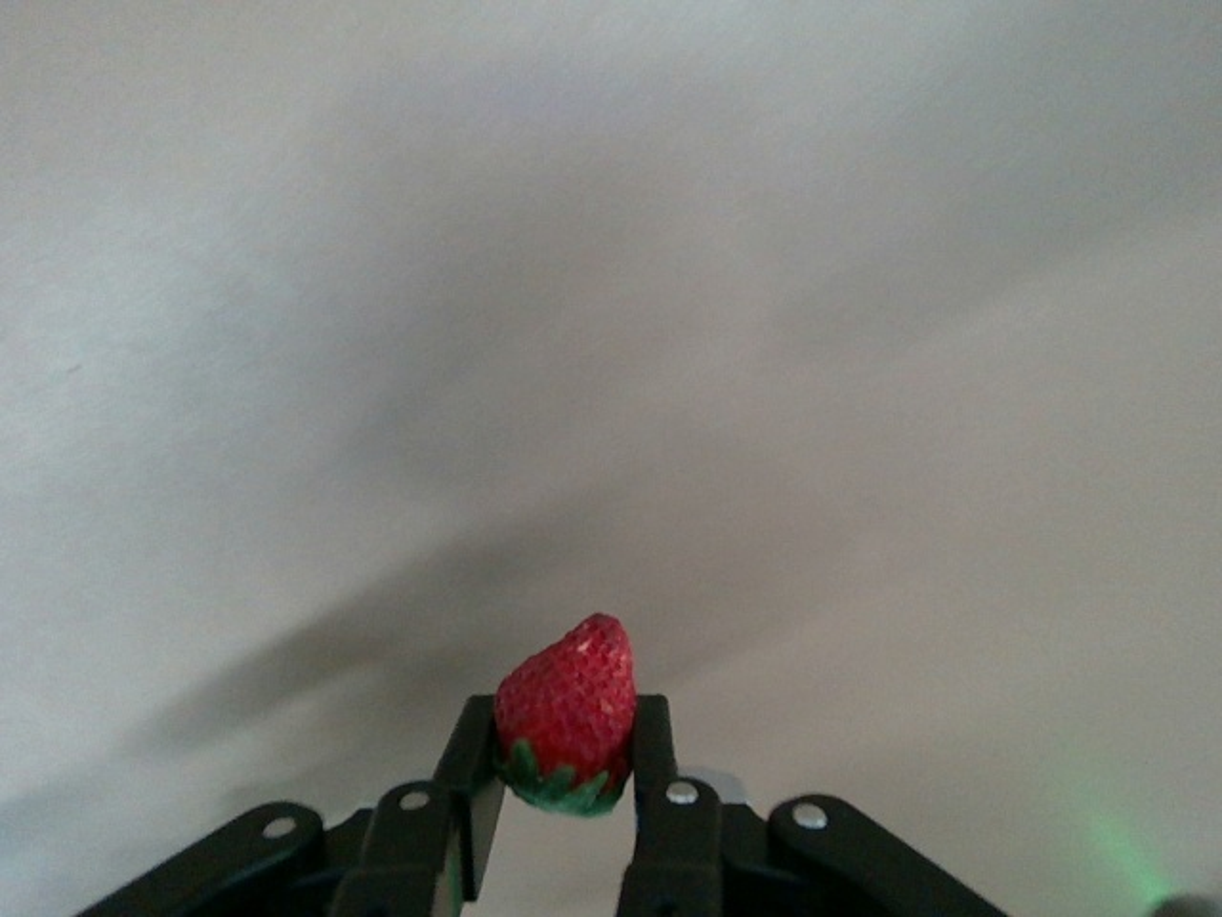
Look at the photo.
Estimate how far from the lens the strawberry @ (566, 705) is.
Approximately 14.6 centimetres.
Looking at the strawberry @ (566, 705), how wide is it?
Approximately 2.8 centimetres.
